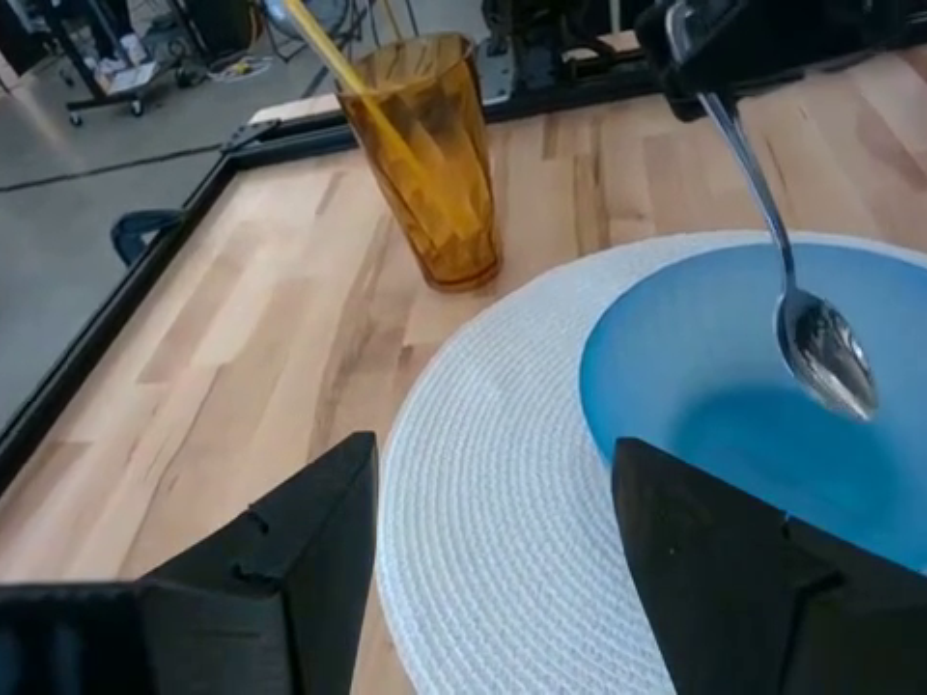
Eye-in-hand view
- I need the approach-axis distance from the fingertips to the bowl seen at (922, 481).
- Something like 13cm.
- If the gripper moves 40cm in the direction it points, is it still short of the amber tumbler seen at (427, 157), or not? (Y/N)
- N
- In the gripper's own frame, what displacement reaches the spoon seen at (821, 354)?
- It's 17cm right, 4cm down and 18cm forward.
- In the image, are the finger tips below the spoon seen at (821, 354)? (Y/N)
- Y.
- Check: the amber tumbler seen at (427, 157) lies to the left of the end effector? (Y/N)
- Y
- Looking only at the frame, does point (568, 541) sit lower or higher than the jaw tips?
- In the frame, point (568, 541) appears lower than the jaw tips.
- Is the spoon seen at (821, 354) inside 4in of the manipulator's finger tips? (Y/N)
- N
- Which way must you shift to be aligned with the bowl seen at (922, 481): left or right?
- The answer is right.
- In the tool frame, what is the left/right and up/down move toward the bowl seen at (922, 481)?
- It's 19cm right and 8cm down in the gripper's frame.
